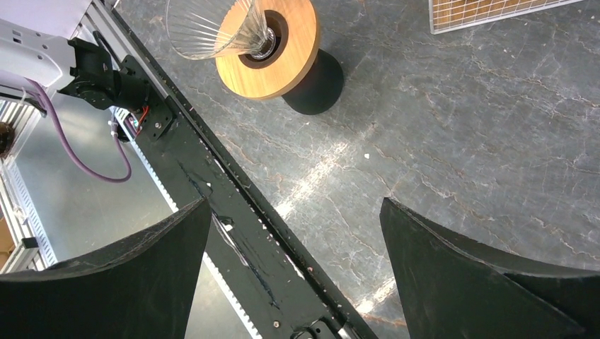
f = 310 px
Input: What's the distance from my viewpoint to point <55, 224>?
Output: Approximately 68.8 centimeters.
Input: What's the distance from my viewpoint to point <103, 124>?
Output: Approximately 64.1 centimeters.
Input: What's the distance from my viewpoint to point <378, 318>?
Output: Approximately 37.9 centimeters.
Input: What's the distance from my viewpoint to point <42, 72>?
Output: Approximately 41.5 centimeters.
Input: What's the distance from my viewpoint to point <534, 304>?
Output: Approximately 5.3 centimeters.
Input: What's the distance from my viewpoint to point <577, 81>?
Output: Approximately 31.1 centimeters.
